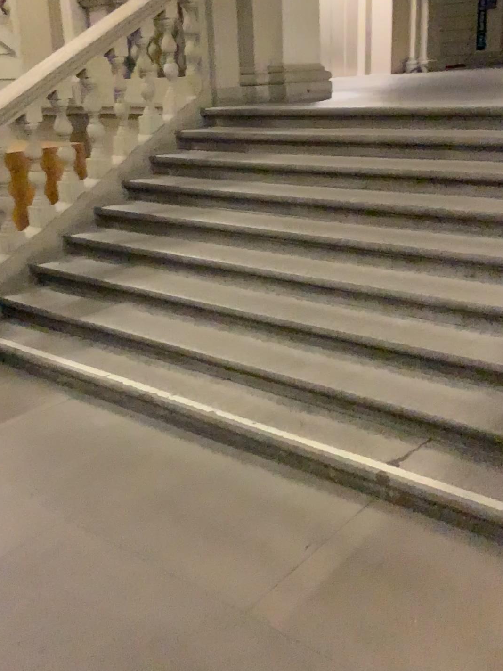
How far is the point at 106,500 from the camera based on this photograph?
302 centimetres

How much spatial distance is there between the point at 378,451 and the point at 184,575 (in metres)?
0.99

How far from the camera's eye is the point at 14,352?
440 centimetres

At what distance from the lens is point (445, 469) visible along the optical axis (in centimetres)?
291

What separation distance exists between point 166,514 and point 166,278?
71.7 inches

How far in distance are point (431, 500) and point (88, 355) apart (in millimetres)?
2093

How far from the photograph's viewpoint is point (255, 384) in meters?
3.75

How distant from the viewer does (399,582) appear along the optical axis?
2498 mm

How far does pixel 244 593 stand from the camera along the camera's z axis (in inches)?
97.1

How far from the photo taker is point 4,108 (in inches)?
189

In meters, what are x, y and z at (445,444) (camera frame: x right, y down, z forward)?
(0.79, 0.44, 3.09)

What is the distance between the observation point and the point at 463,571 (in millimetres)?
2537

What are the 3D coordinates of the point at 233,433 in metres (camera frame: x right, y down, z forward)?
(-0.08, 0.45, 3.44)

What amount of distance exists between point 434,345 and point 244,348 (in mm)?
994

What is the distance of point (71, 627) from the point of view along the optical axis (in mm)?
2342

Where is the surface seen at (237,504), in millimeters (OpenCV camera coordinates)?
(-57, 669, 2974)

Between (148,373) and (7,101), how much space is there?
7.31 ft
